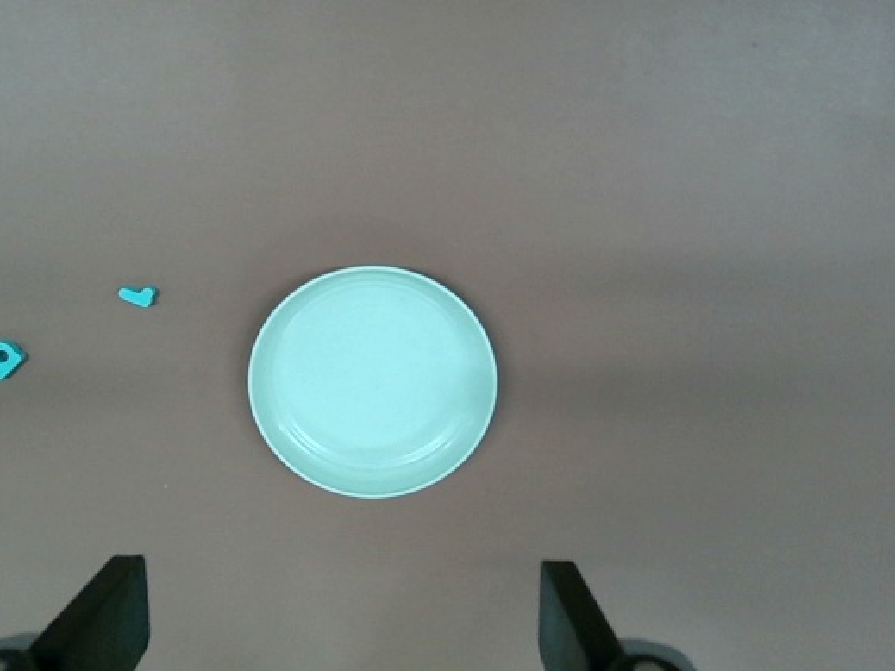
width across the blue plate at (373, 371): 19.7 centimetres.
the blue plate at (373, 371) z distance from camera: 55.0 centimetres.
